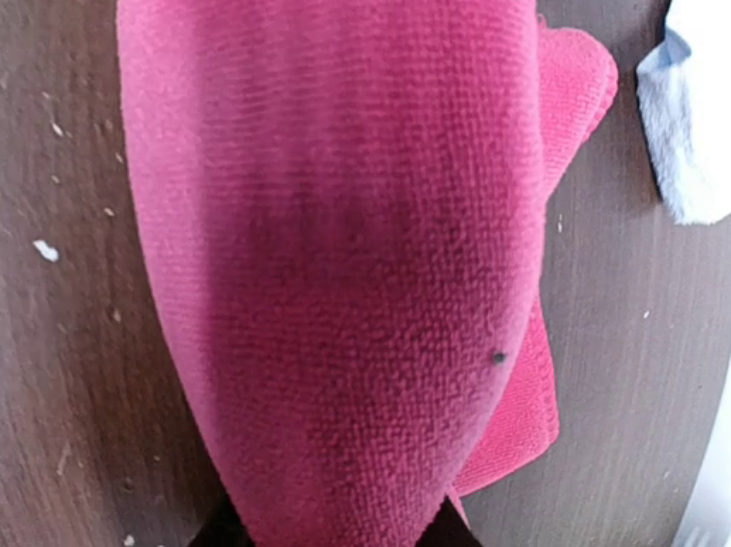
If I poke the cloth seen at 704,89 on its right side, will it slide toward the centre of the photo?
yes
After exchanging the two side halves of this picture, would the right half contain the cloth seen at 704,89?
no
